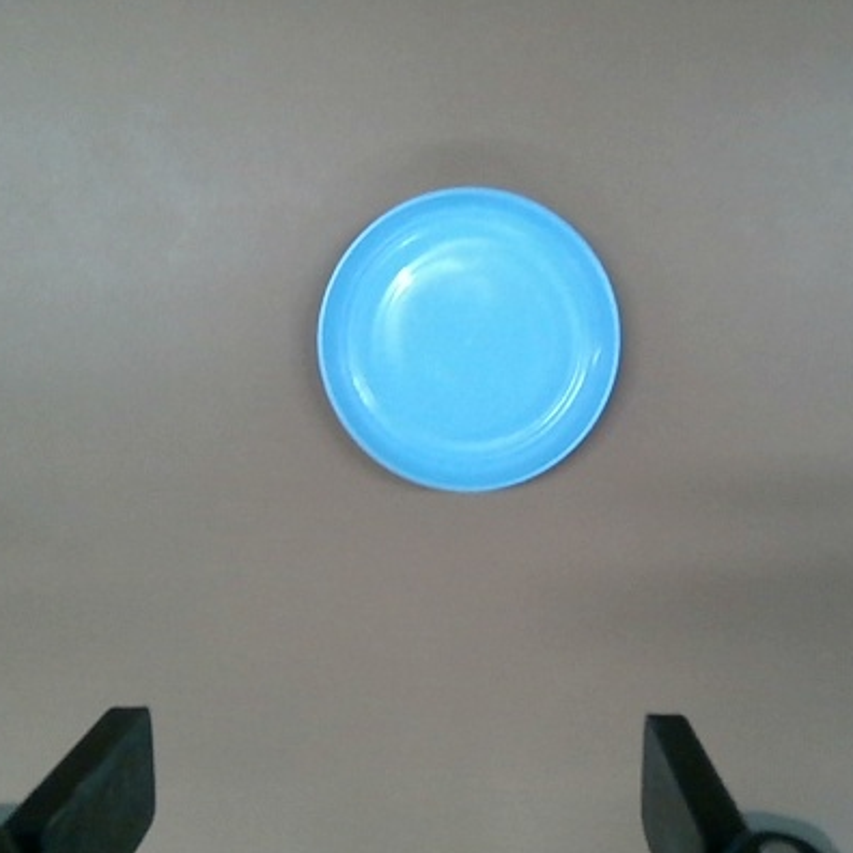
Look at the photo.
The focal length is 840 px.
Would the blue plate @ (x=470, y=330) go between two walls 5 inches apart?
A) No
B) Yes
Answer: A) No
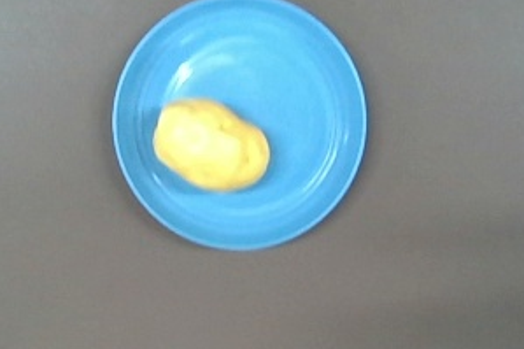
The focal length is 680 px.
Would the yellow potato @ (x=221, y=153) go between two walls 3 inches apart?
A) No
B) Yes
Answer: B) Yes
